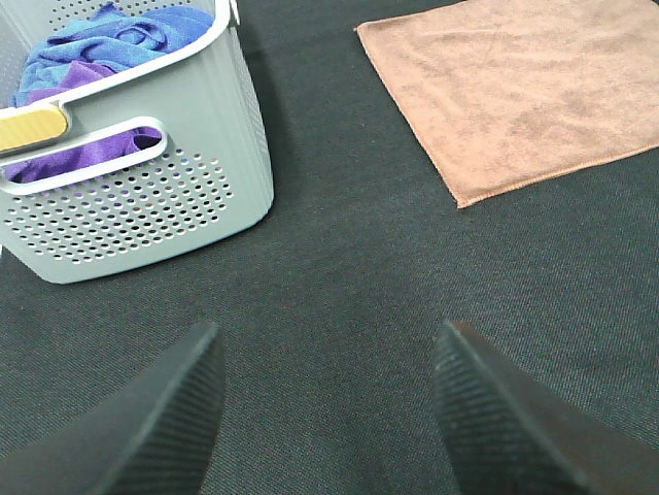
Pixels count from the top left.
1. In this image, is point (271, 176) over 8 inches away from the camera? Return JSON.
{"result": true}
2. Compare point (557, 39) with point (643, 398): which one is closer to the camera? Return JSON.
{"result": "point (643, 398)"}
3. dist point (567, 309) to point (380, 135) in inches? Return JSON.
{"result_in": 9.8}
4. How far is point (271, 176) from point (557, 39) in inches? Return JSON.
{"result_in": 14.8}
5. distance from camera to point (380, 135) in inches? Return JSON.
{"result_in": 20.7}
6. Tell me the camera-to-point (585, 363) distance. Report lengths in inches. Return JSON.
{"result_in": 13.8}
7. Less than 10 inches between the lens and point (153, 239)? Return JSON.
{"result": false}
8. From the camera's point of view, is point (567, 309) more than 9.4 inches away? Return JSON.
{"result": true}
